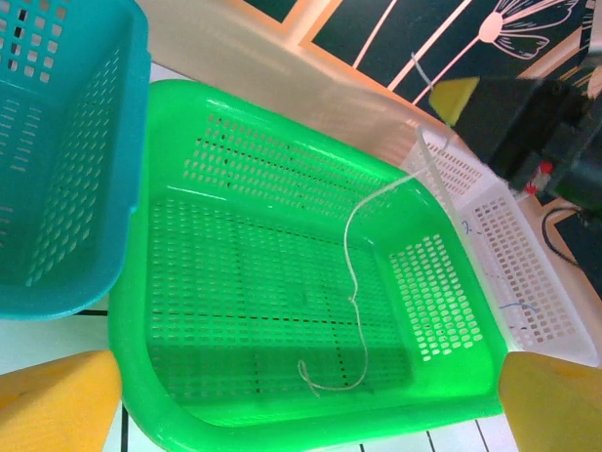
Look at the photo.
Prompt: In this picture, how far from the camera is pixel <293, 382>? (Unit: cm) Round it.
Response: 33

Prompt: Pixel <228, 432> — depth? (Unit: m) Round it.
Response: 0.18

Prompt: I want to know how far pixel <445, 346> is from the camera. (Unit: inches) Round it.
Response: 16

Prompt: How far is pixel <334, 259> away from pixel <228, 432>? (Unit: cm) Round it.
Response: 28

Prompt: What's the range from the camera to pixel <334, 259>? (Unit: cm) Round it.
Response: 44

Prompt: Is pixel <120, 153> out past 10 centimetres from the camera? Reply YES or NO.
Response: YES

